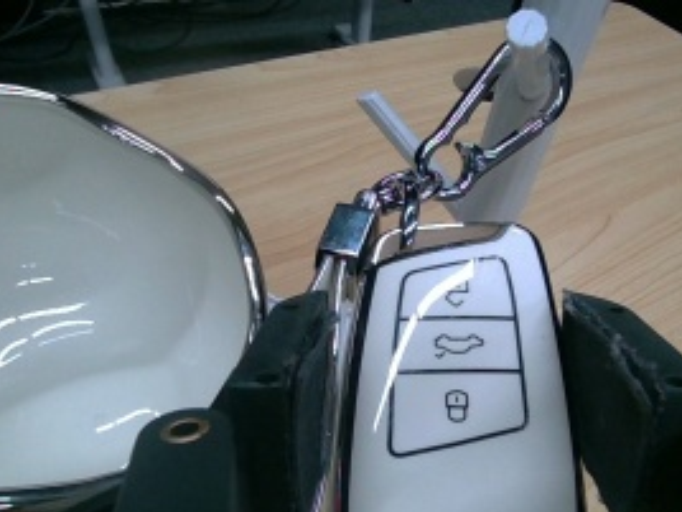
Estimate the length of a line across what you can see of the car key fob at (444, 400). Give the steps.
Physical span ≈ 3.6 cm
Edges: (343, 397), (565, 404)
Span in the image = sqrt((565 - 343)^2 + (404 - 397)^2) = 222 px
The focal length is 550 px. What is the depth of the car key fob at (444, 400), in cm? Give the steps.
Distance from the camera = focal length * physical span / span in the image = 550 * 3.6 / 222 = 8.9 cm
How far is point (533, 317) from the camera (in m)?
0.099
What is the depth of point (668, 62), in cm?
47.8
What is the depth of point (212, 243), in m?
0.179
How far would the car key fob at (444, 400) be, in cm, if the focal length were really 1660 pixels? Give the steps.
Distance from the camera = focal length * physical span / span in the image = 1660 * 3.6 / 222 = 26.9 cm
